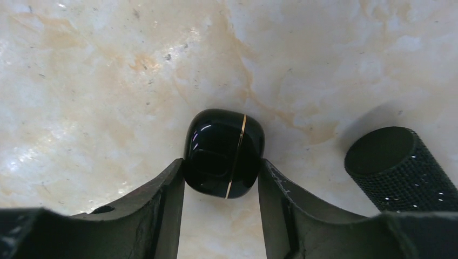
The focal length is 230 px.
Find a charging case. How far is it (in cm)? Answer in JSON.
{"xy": [222, 154], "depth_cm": 12.8}
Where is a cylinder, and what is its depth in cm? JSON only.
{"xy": [397, 170], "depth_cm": 11.2}
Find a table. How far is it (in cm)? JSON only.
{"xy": [108, 65], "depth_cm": 13.4}
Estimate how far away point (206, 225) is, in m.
0.173
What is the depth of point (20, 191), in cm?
16.9
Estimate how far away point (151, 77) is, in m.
0.136
